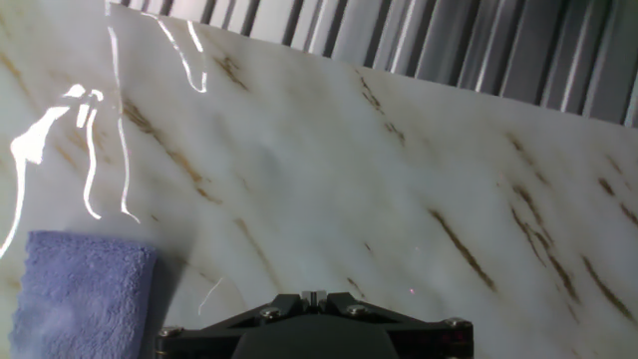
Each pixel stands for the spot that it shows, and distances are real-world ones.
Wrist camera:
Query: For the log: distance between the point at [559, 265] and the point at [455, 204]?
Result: about 0.105 m
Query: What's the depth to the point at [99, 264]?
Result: about 0.372 m
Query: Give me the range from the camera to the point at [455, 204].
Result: about 0.407 m
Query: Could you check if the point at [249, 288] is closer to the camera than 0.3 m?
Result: no
